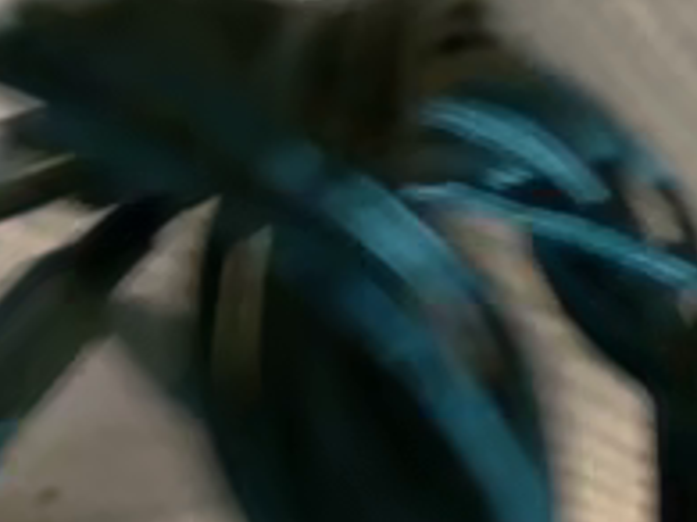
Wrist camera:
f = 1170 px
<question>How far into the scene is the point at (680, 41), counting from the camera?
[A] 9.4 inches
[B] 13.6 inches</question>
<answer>[A]</answer>
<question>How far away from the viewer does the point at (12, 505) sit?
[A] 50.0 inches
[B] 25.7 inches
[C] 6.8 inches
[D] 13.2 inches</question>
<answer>[D]</answer>
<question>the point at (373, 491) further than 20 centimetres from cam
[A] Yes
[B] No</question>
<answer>[B]</answer>
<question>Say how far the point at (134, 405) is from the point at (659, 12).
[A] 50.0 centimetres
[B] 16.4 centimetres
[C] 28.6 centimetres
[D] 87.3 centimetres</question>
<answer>[B]</answer>
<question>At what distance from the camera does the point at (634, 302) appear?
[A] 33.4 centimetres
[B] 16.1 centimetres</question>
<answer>[B]</answer>
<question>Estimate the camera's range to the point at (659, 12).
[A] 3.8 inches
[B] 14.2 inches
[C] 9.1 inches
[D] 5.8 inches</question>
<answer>[C]</answer>
